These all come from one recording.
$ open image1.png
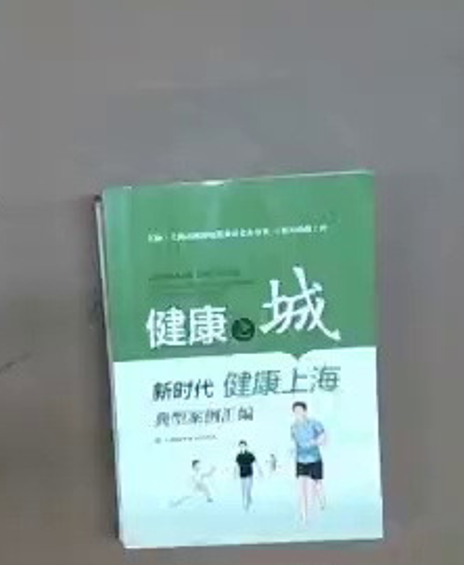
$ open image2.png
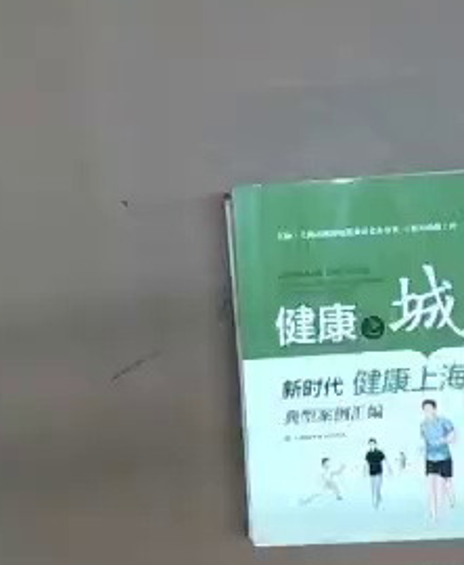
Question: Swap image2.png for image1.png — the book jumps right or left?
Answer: left

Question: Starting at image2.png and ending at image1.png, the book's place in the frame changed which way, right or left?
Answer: left

